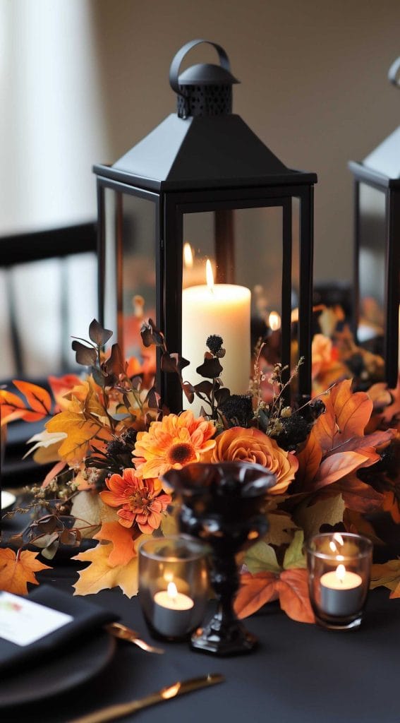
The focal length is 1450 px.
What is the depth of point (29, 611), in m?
1.195
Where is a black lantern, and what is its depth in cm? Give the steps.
Location: (215, 224)
Edge pixels: (180, 51), (233, 392)
Apparent size = √((233 − 180)² + (392 − 51)²) = 345 px
Real size ≈ 33.4 cm
Distance from the camera = focal length × real size ÷ apparent size = 1450 × 33.4 ÷ 345 = 140.4 cm
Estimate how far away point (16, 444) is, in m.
1.731
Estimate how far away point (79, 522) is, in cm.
136.6
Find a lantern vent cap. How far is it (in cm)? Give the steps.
Location: (207, 75)
Edge pixels: (180, 75), (239, 80)
Apparent size = √((239 − 180)² + (80 − 75)²) = 59 px
Real size ≈ 5.8 cm
Distance from the camera = focal length × real size ÷ apparent size = 1450 × 5.8 ÷ 59 = 142.5 cm
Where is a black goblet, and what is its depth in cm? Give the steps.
Location: (225, 534)
Edge pixels: (221, 462), (225, 654)
Apparent size = √((225 − 221)² + (654 − 462)²) = 192 px
Real size ≈ 15.3 cm
Distance from the camera = focal length × real size ÷ apparent size = 1450 × 15.3 ÷ 192 = 115.5 cm
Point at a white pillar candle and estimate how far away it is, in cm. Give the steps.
Location: (219, 323)
Edge pixels: (207, 409), (211, 282)
Apparent size = √((211 − 207)² + (409 − 282)²) = 127 px
Real size ≈ 12.2 cm
Distance from the camera = focal length × real size ÷ apparent size = 1450 × 12.2 ÷ 127 = 139.3 cm
